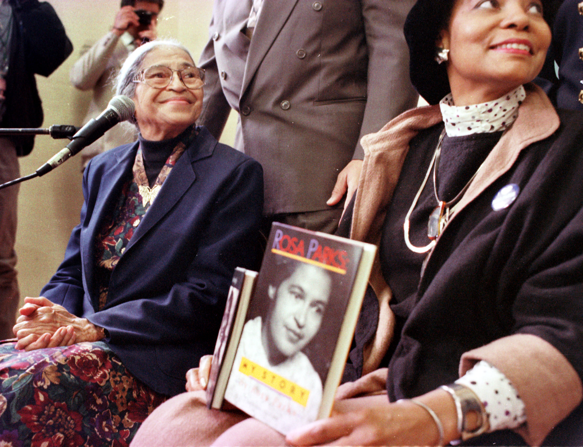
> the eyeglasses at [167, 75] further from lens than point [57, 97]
no
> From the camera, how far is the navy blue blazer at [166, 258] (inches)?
49.8 inches
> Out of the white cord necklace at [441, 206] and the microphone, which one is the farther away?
the microphone
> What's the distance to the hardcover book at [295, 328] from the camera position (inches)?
34.4 inches
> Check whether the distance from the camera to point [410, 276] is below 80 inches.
yes
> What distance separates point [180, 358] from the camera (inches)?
47.9 inches
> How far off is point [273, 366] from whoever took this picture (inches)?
34.6 inches
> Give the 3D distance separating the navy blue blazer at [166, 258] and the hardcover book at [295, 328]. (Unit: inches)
17.6 inches
